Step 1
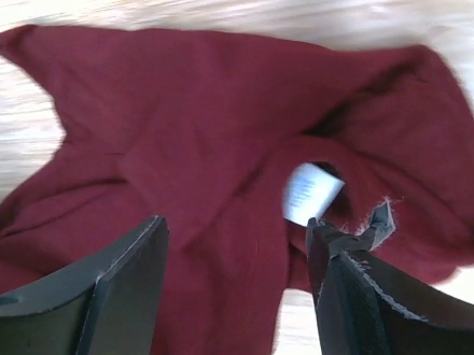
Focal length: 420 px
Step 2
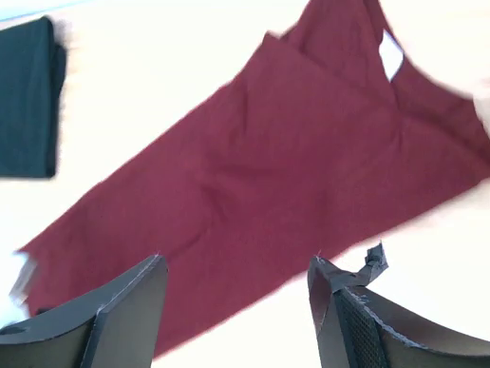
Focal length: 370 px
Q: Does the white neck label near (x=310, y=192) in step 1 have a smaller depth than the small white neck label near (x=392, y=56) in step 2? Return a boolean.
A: True
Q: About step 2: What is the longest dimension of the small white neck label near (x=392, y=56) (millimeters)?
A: 43 mm
